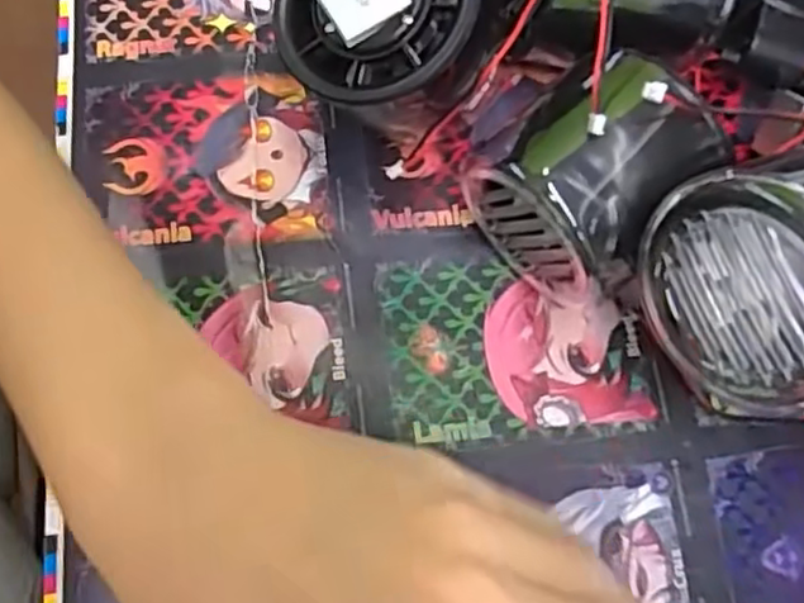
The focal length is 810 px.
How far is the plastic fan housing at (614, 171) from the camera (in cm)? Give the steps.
Endpoints: (691, 88), (511, 270)
Real span ≈ 7.4 cm
Span in pixels = √((691 − 511)² + (270 − 88)²) = 256 px
Depth = focal length × real span / span in pixels = 810 × 7.4 / 256 = 23.4 cm
